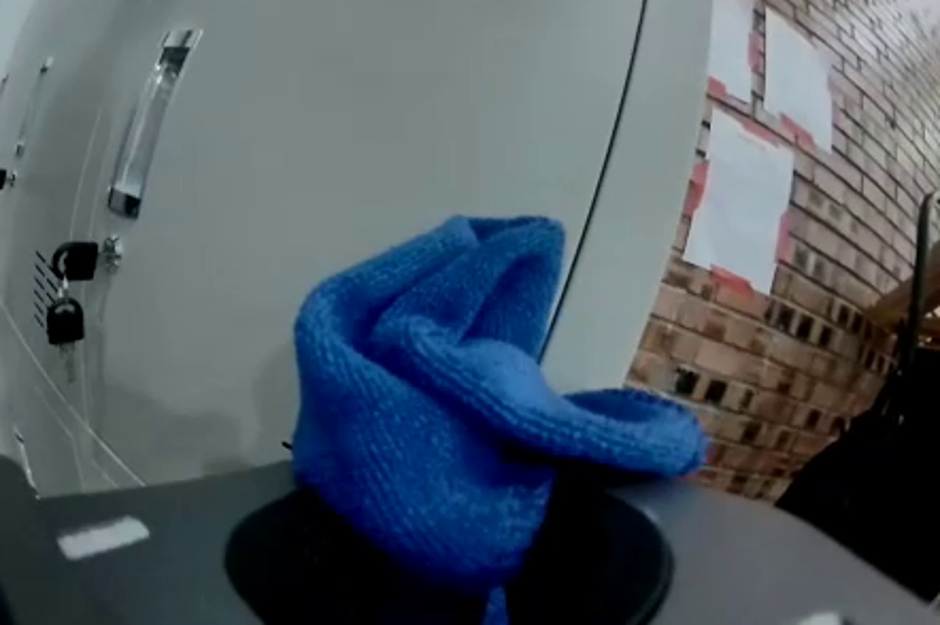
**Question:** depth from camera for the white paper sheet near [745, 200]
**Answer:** 46.5 cm.

